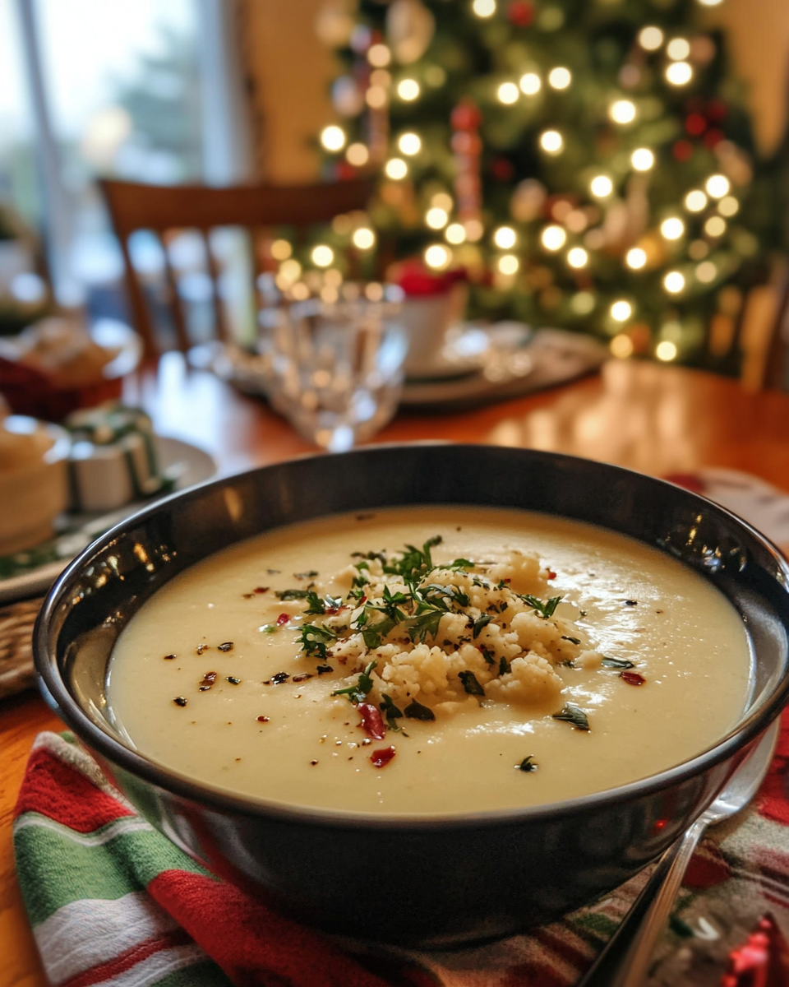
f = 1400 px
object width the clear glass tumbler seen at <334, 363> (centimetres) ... 8
